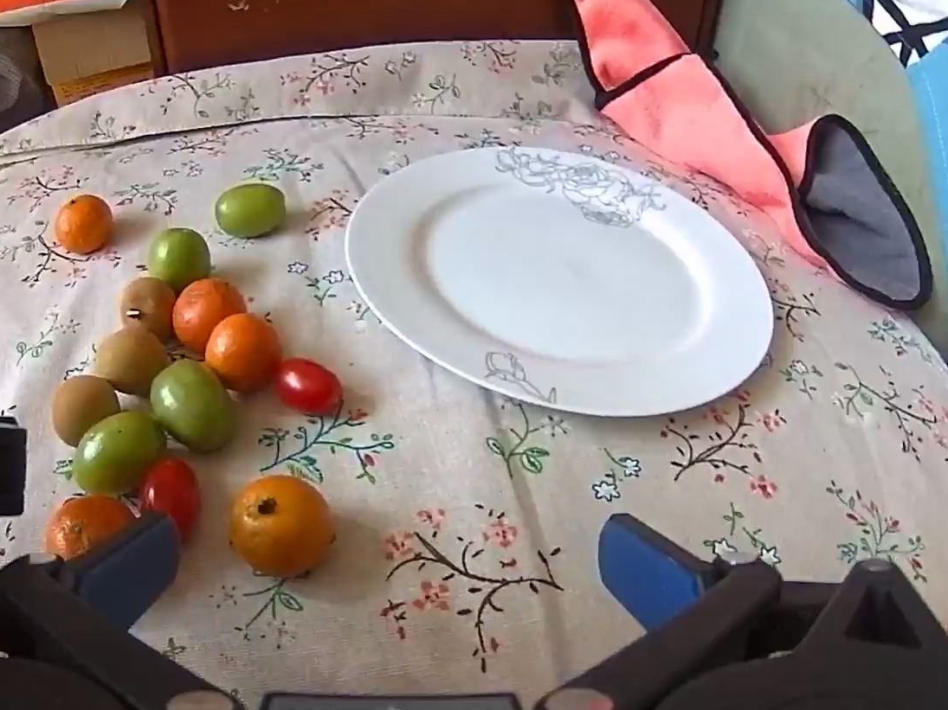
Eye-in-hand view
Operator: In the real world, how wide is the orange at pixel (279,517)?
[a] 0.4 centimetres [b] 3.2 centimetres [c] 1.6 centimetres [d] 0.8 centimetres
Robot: [b]
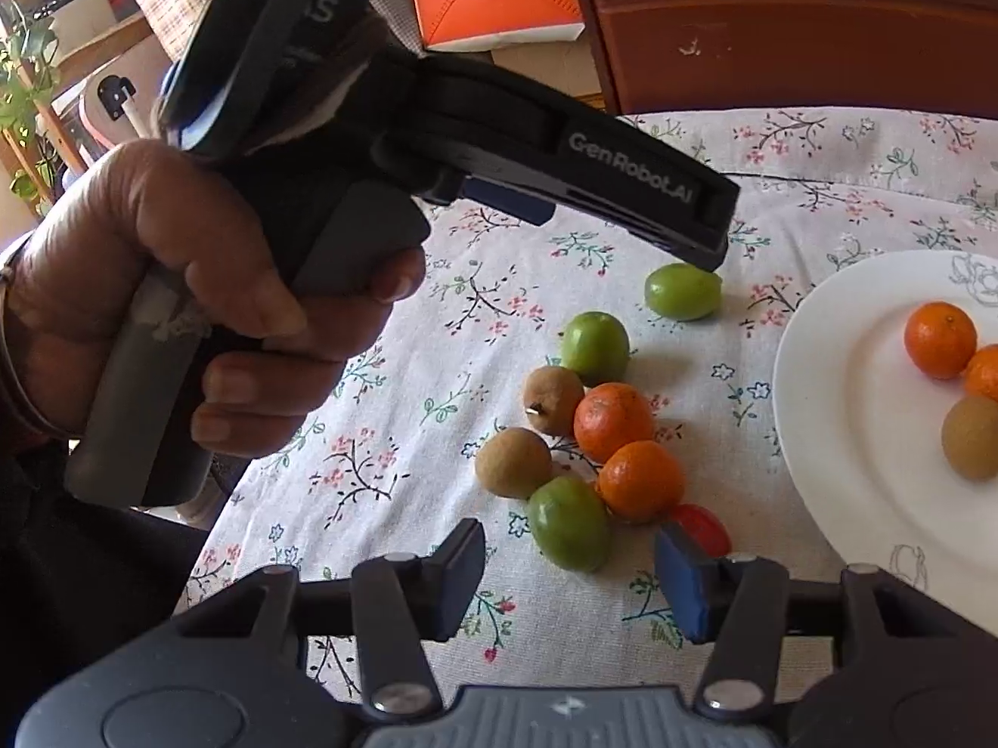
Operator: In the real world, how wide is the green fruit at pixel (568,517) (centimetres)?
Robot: 2.6 centimetres
